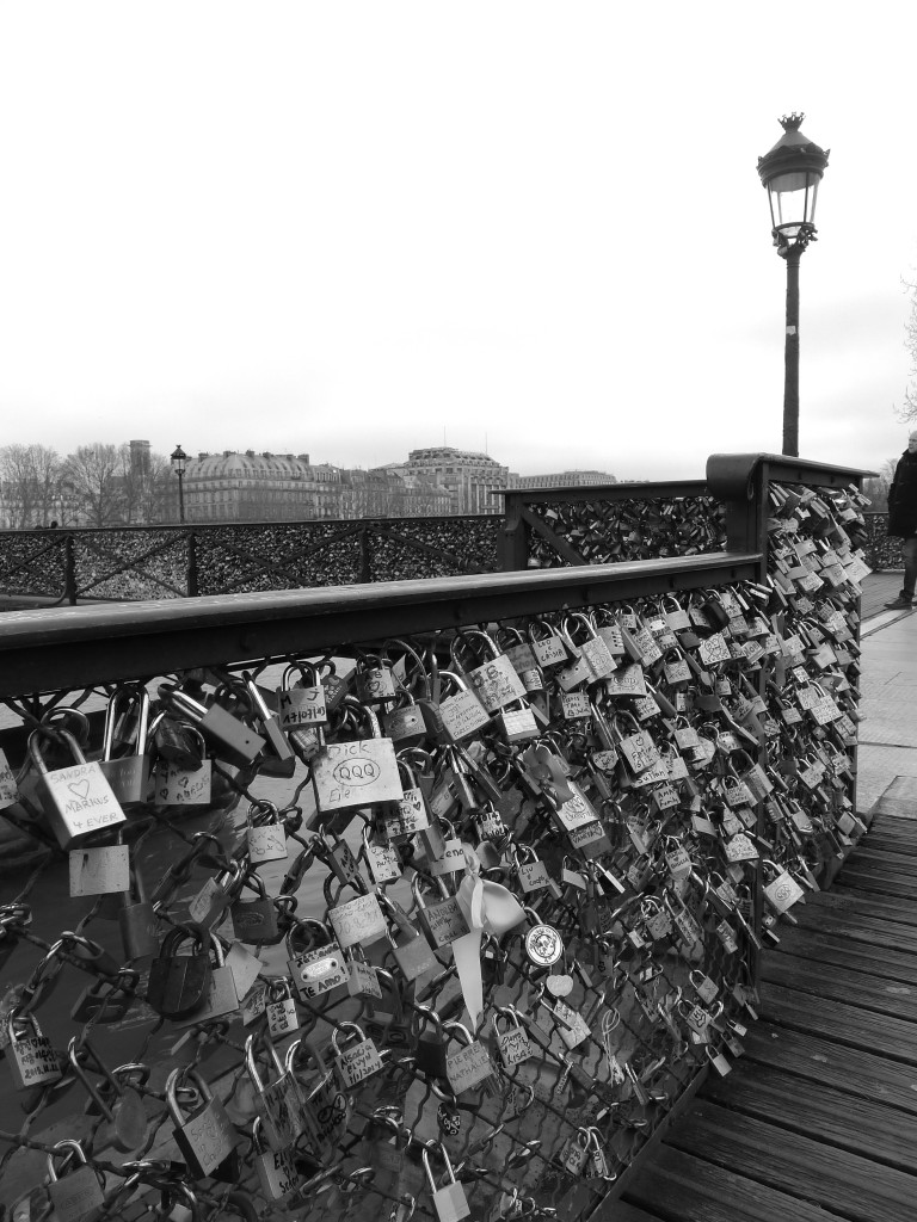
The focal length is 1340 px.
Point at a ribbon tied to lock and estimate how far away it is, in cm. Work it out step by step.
Location: (479, 920)
Opposite edges: (472, 850), (474, 1028)
Apparent size = √((474 − 472)² + (1028 − 850)²) = 178 px
Physical size ≈ 13.1 cm
Distance from the camera = focal length × physical size / apparent size = 1340 × 13.1 / 178 = 98.6 cm
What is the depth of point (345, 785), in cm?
92.5
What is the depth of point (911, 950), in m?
1.368
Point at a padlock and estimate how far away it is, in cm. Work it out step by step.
Location: (72, 792)
Opposite edges: (39, 726), (94, 831)
Apparent size = √((94 − 39)² + (831 − 726)²) = 119 px
Physical size ≈ 7.5 cm
Distance from the camera = focal length × physical size / apparent size = 1340 × 7.5 / 119 = 84.5 cm
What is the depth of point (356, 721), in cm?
94.6
